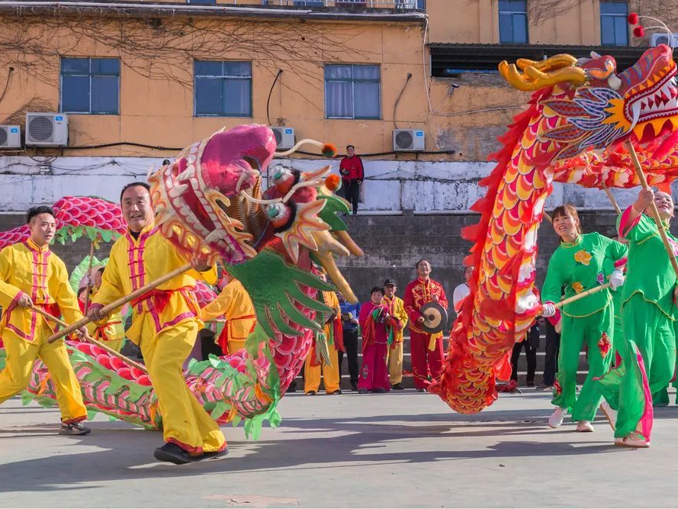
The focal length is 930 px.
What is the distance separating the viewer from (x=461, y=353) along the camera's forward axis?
20.8ft

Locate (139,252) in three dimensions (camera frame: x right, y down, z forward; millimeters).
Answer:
(-1278, -15, 5961)

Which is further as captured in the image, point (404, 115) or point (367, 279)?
point (404, 115)

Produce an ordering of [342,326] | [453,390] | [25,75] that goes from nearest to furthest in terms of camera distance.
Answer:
[453,390], [342,326], [25,75]

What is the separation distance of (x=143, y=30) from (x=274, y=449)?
1760 centimetres

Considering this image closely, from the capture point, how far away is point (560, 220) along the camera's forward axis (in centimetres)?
757

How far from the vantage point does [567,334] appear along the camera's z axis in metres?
7.34

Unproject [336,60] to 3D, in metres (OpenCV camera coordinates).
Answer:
(-0.06, -4.70, 22.45)

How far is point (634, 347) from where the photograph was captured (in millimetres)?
6108

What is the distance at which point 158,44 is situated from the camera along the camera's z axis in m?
21.9

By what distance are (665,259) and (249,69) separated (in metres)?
16.8

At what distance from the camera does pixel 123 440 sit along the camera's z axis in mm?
6752

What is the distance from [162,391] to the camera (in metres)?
5.35

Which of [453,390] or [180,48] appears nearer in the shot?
[453,390]

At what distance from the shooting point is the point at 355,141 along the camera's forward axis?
2245cm

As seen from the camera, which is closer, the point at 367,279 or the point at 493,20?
the point at 367,279

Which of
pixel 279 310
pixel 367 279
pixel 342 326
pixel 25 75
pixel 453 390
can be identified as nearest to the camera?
pixel 279 310

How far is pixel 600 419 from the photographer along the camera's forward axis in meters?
8.09

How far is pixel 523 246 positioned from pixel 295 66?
1729cm

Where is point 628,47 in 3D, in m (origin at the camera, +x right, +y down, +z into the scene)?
(7.46, -5.32, 23.78)

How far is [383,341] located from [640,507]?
8794mm

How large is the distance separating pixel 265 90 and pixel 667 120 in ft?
56.7

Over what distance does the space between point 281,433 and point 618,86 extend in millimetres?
3569
